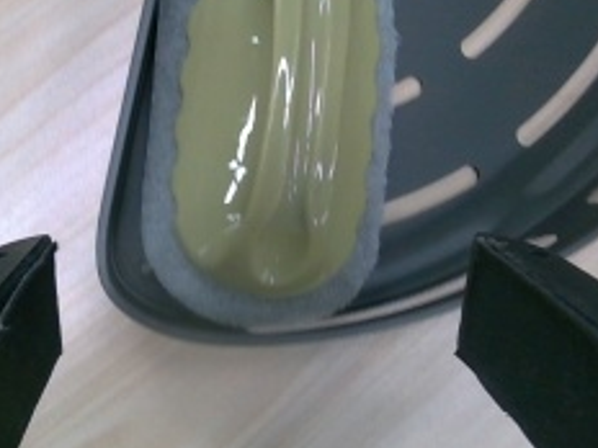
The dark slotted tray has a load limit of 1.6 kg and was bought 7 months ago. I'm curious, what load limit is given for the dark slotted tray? The dark slotted tray's load limit is 1.6 kg.
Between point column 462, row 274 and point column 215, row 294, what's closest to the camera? point column 215, row 294
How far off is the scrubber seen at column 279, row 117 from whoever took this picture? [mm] 155 mm
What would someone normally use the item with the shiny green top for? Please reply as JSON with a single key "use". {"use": "scrubbing and cleaning surfaces or dishes"}
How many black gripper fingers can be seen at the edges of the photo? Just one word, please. Two
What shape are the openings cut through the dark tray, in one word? Slots
